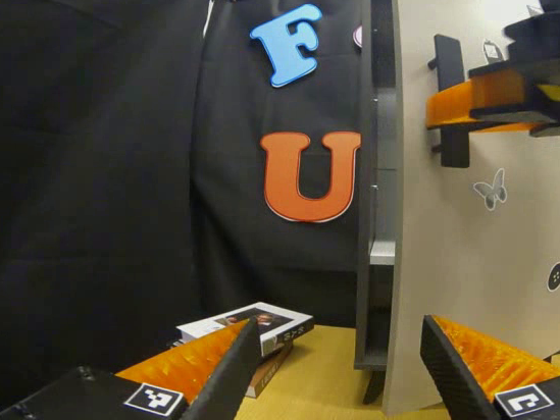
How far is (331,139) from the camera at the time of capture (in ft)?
2.956

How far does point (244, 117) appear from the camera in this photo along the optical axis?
39.88 inches

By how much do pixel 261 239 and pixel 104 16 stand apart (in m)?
0.918

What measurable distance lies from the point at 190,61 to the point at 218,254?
0.749 metres

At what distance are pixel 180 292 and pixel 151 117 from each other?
61.4cm

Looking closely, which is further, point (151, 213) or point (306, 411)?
point (151, 213)

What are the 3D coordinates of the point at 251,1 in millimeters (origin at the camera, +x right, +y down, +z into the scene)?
(-167, -939, 1072)

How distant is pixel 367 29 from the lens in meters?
0.415

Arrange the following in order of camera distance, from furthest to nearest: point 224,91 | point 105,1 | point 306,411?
1. point 224,91
2. point 105,1
3. point 306,411

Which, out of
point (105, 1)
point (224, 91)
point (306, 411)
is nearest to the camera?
point (306, 411)

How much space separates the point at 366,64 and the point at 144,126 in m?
0.731

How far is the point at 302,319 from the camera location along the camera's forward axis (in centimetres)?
67.6

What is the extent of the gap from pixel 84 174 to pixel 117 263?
28.9 centimetres

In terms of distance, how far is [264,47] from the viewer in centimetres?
103.0

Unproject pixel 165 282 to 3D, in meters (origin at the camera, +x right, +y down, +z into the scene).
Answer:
(-0.362, 0.260, 0.958)

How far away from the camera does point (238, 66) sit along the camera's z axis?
40.97 inches

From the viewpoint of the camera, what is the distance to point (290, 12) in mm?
1018

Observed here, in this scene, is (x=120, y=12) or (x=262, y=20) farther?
(x=262, y=20)

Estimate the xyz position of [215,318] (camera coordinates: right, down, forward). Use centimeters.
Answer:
(-14.7, 26.6, 66.7)

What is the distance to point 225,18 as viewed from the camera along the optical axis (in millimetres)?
1068

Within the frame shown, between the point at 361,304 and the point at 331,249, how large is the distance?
44.0 cm

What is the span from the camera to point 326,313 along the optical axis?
90.0cm

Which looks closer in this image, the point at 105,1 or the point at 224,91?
the point at 105,1
